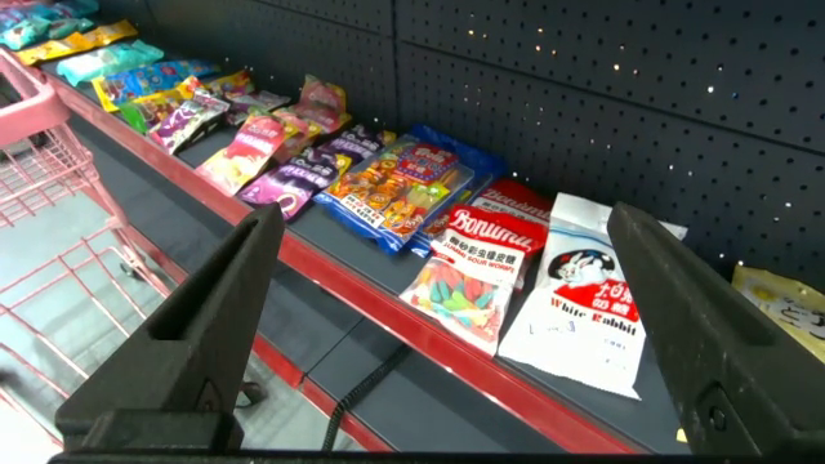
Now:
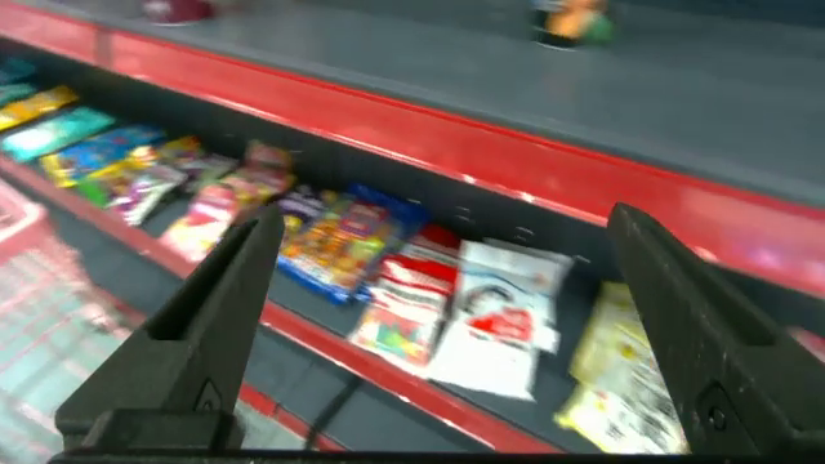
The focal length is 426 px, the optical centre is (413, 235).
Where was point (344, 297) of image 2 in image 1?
[398, 246]
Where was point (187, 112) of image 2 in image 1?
[241, 44]
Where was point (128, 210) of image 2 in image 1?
[167, 136]
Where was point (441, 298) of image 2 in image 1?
[520, 257]
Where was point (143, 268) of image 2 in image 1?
[183, 216]
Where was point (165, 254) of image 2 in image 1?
[201, 185]
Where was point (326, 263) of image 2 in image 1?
[379, 206]
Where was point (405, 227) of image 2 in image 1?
[475, 176]
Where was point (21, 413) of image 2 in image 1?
[50, 347]
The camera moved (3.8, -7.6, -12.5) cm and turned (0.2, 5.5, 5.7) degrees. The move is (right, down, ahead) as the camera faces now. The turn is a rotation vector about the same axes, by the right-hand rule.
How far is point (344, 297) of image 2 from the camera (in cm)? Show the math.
In image 1: (398, 246)
Lens distortion: small
Corrected for the turn = (398, 246) rotated by (-0.2, -5.5, -5.7) degrees = (358, 251)
Disparity in y = 251 - 297 = -46 px
Pixels from centre = 251 - 235 = 16 px
Depth = (focal length * move down - pixels from centre * move ahead) / disparity = (426 * (-7.6) - 16 * (-12.5)) / (-46) = (-3237.6 - (-200)) / (-46) = -3037.6 / (-46) = 66.0 cm
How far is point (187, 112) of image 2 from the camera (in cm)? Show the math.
In image 1: (241, 44)
Lens distortion: small
Corrected for the turn = (241, 44) rotated by (-0.2, -5.5, -5.7) degrees = (172, 58)
Disparity in y = 58 - 112 = -54 px
Pixels from centre = 58 - 235 = -177 px
Depth = (focal length * move down - pixels from centre * move ahead) / disparity = (426 * (-7.6) - (-177) * (-12.5)) / (-54) = (-3237.6 - 2212.5) / (-54) = -5450.1 / (-54) = 100.9 cm
